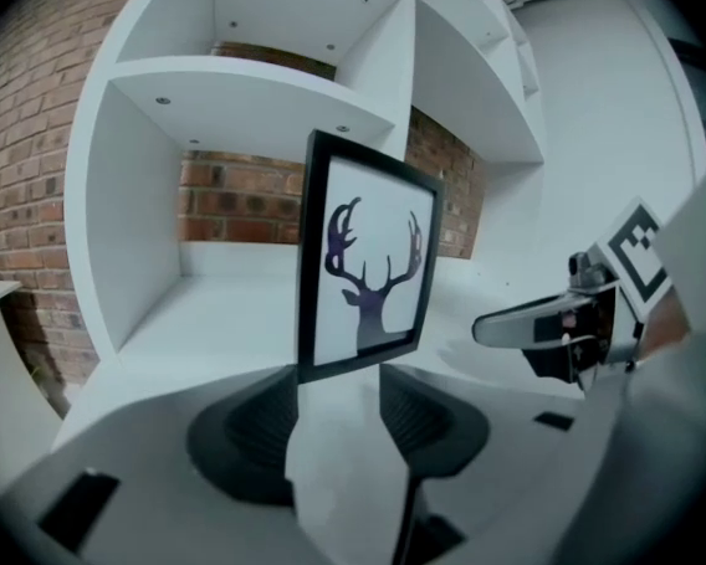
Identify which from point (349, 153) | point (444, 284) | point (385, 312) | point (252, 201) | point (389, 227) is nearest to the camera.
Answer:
point (349, 153)

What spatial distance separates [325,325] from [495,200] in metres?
0.84

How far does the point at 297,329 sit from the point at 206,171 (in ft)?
1.31

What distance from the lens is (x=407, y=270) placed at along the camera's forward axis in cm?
18.7

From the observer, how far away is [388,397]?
93 millimetres

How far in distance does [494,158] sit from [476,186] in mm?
196

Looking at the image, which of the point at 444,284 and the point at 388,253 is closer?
the point at 388,253

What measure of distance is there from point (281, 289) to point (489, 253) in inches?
30.61

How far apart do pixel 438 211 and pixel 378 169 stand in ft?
0.29

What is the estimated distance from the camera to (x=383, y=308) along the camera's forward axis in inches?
7.24

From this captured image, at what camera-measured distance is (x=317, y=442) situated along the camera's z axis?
0.346 feet

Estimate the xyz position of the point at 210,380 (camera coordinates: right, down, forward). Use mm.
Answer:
(-119, 85, 125)

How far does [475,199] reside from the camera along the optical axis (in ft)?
2.52

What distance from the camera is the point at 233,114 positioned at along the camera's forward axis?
130 millimetres

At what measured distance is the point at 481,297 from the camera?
494 millimetres

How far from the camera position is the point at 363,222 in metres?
0.15

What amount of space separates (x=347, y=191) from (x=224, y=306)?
8.74 inches

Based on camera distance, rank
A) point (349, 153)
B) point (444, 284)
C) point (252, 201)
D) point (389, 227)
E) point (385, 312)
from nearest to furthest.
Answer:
1. point (349, 153)
2. point (389, 227)
3. point (385, 312)
4. point (252, 201)
5. point (444, 284)

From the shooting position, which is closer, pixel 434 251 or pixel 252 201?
pixel 434 251

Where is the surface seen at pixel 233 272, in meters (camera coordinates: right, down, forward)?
(-0.231, -0.018, 0.323)

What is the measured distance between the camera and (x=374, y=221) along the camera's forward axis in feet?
0.50

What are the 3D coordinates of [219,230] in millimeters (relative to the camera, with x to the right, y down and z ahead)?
(-289, -112, 344)

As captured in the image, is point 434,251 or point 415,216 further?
point 434,251
